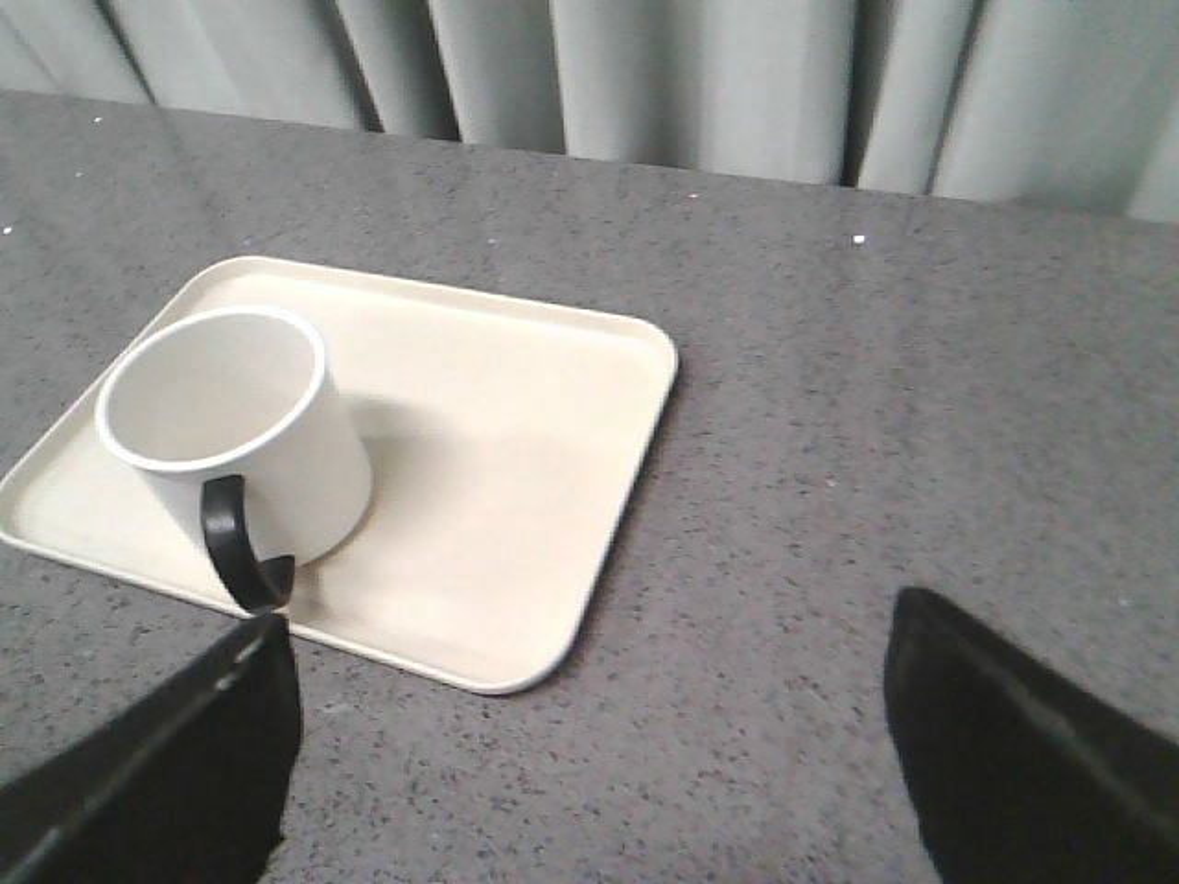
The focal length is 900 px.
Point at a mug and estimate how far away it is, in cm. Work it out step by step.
Position in the image: (223, 406)
Endpoints: (161, 330), (340, 540)
Span in pixels = sqrt((340 - 161)^2 + (540 - 330)^2) = 276 px
Physical span ≈ 11.9 cm
Depth = focal length * physical span / span in pixels = 900 * 11.9 / 276 = 38.8 cm
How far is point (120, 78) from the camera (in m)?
0.728
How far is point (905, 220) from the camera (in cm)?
54.0
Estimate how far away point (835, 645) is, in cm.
36.5
